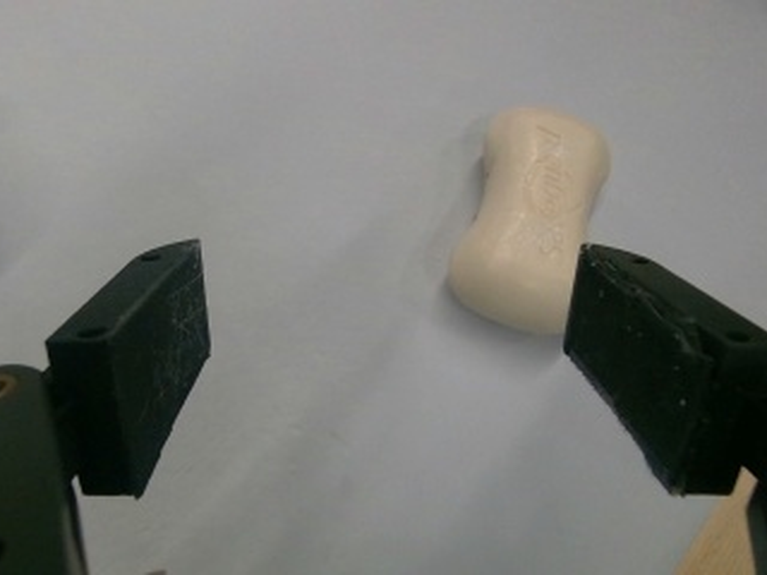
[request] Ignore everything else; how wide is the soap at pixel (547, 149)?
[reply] 3.7cm
